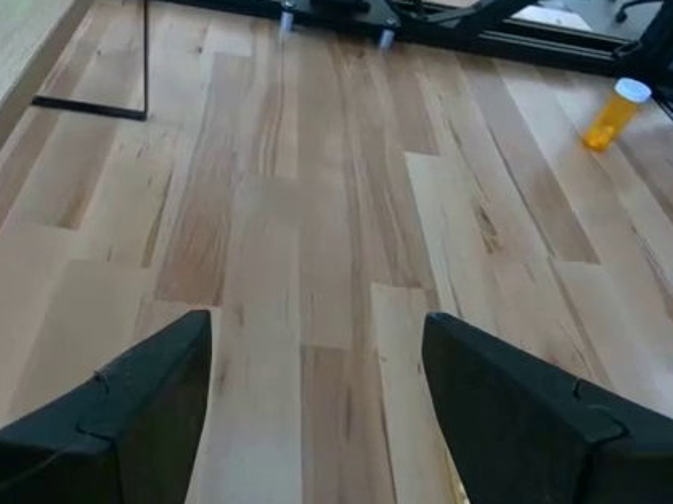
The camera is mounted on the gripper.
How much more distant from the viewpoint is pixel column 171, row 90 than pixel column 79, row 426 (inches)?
about 13.9 inches
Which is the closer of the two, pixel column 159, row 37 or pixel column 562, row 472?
pixel column 562, row 472
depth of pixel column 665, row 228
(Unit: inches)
about 17.2 inches
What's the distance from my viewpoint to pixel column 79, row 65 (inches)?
about 15.9 inches
